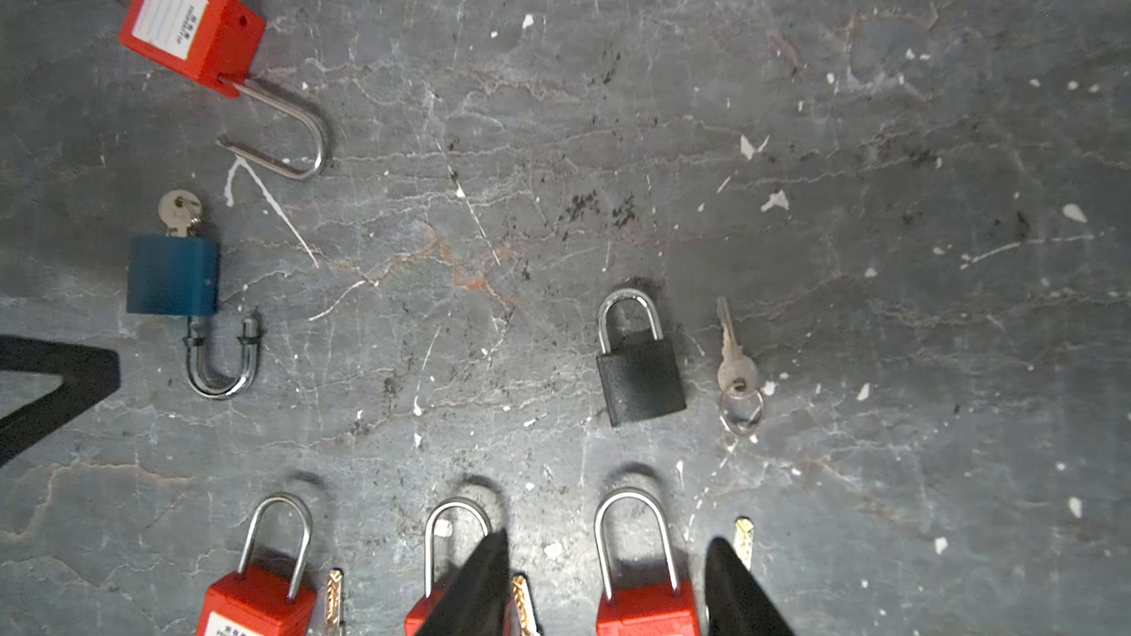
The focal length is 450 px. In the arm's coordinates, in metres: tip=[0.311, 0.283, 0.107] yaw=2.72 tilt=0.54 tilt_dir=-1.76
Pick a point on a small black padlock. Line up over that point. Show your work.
Small black padlock: at (640, 375)
Going straight down, the gripper lands at: (632, 442)
Gap right in the picture ≈ 0.004 m
Gap up in the picture ≈ 0.028 m
Picture right, in the arm's axes = (cos(yaw), sin(yaw)) = (cos(2.72), sin(2.72)) = (-0.912, 0.409)
Picture up, in the arm's axes = (-sin(yaw), cos(yaw)) = (-0.409, -0.912)
Move = gap right × picture right + gap up × picture up = 0.004 × (-0.912, 0.409) + 0.028 × (-0.409, -0.912) = (-0.015, -0.024) m
Goal = tip + move = (0.311, 0.283) + (-0.015, -0.024) = (0.296, 0.259) m
Length of the move = √((-0.015)² + (-0.024)²) = 0.028 m
Lined up already (within 0.02 m)? 0.028 ≥ 0.02, so no
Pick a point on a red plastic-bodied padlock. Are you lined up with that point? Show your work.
Red plastic-bodied padlock: at (257, 609)
Going straight down, the gripper lands at: (632, 442)
Gap right in the picture ≈ -0.157 m
Gap up in the picture ≈ -0.066 m
Picture right, in the arm's axes = (cos(yaw), sin(yaw)) = (cos(2.72), sin(2.72)) = (-0.912, 0.409)
Picture up, in the arm's axes = (-sin(yaw), cos(yaw)) = (-0.409, -0.912)
Move = gap right × picture right + gap up × picture up = -0.157 × (-0.912, 0.409) + (-0.066) × (-0.409, -0.912) = (0.170, -0.004) m
Goal = tip + move = (0.311, 0.283) + (0.170, -0.004) = (0.481, 0.279) m
Length of the move = √(0.170² + (-0.004)²) = 0.170 m
Lined up (within 0.02 m)? 0.170 ≥ 0.02, so no
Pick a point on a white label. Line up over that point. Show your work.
White label: at (169, 18)
Going straight down, the gripper lands at: (632, 442)
Gap right in the picture ≈ -0.206 m
Gap up in the picture ≈ 0.176 m
Picture right, in the arm's axes = (cos(yaw), sin(yaw)) = (cos(2.72), sin(2.72)) = (-0.912, 0.409)
Picture up, in the arm's axes = (-sin(yaw), cos(yaw)) = (-0.409, -0.912)
Move = gap right × picture right + gap up × picture up = -0.206 × (-0.912, 0.409) + 0.176 × (-0.409, -0.912) = (0.116, -0.245) m
Goal = tip + move = (0.311, 0.283) + (0.116, -0.245) = (0.427, 0.038) m
Length of the move = √(0.116² + (-0.245)²) = 0.271 m
Lined up already (within 0.02 m)? 0.271 ≥ 0.02, so no
